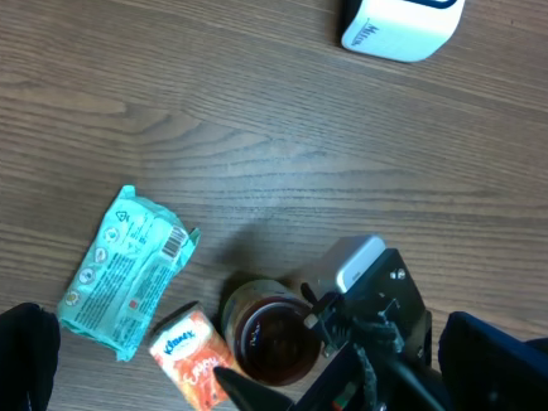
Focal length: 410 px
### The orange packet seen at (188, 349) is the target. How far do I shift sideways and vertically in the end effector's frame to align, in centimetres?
Go 4.5 cm to the left and 19.1 cm down.

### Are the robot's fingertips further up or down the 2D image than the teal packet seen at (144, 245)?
The robot's fingertips are further down in the 2D image.

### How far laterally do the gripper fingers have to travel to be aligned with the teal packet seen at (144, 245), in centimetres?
8.2 cm to the left, approximately.

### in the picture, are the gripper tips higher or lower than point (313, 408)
The gripper tips are higher in the picture.

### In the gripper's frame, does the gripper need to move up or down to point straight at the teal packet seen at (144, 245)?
In the gripper's frame, pointing straight at the teal packet seen at (144, 245) requires the gripper to move down.

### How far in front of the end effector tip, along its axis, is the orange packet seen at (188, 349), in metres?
0.165 m or so.

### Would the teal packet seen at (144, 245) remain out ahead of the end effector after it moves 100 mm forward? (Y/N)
Y

